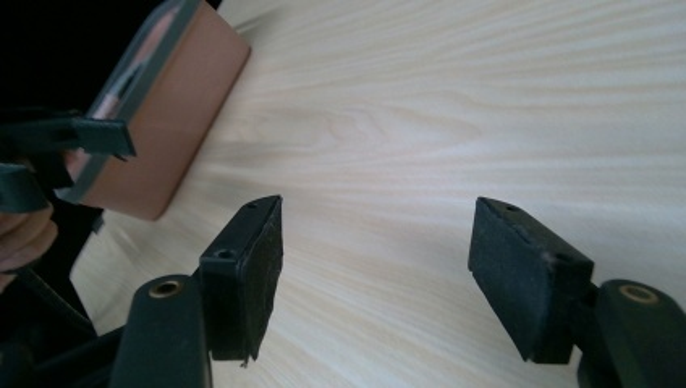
Between point (x=618, y=21) and point (x=203, y=36), the more distant from the lens is point (x=203, y=36).
From the look of it, point (x=419, y=244) is 16.7 centimeters from the camera.
In the comparison between point (x=518, y=65) and point (x=232, y=104), the closer to the camera is point (x=518, y=65).
